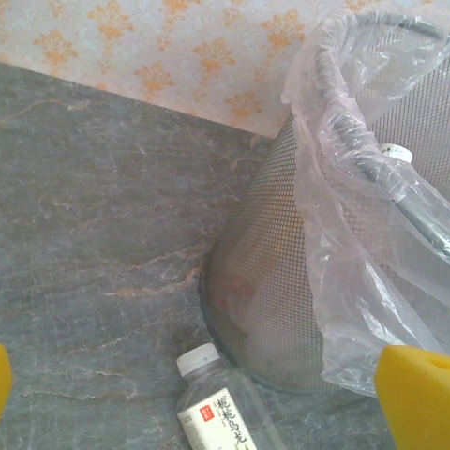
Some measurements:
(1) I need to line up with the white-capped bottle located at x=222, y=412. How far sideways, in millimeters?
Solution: right: 27
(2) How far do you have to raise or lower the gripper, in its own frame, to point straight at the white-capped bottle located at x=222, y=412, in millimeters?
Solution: down: 207
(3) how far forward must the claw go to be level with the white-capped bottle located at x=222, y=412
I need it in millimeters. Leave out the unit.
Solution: 144
